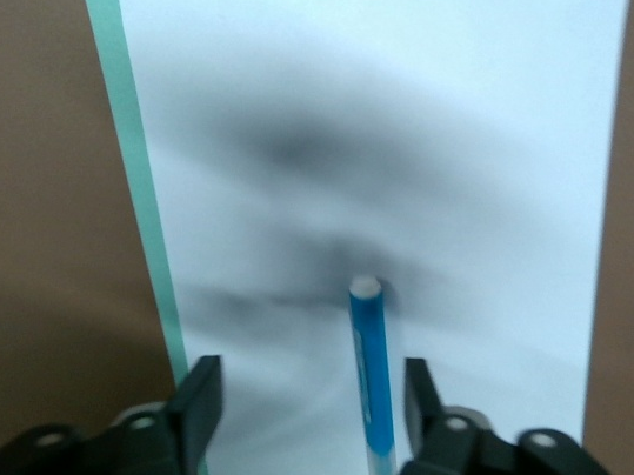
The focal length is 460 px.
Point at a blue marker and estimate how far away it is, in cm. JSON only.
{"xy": [371, 383], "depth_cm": 23.3}
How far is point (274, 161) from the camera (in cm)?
21.0
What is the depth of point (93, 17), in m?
0.19
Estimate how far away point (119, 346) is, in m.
0.24
